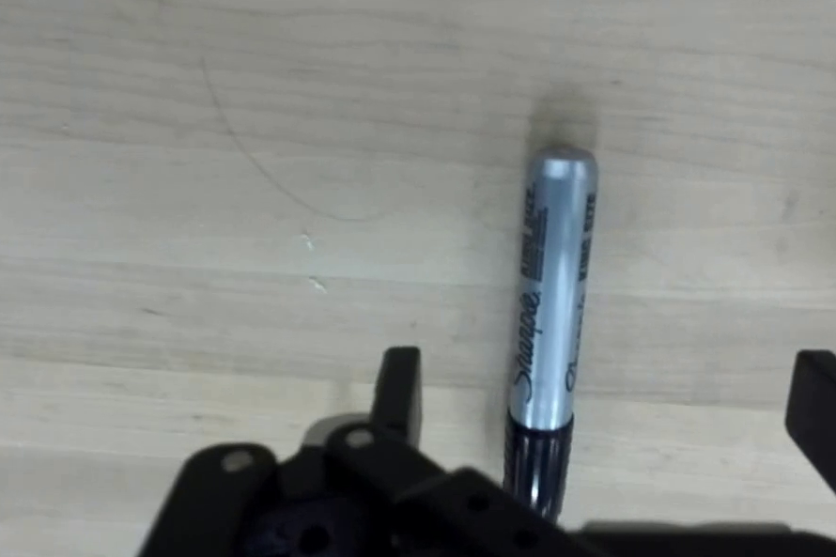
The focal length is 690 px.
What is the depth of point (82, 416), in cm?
26.3
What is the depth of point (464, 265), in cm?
22.6
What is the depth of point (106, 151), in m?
0.213
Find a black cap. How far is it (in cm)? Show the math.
Position in the image: (534, 448)
Opposite edges: (504, 467), (565, 470)
Size in the image = sqrt((565 - 504)^2 + (470 - 467)^2) = 61 px
True size: about 2.1 cm
Depth = focal length * true size / size in the image = 690 * 2.1 / 61 = 23.8 cm
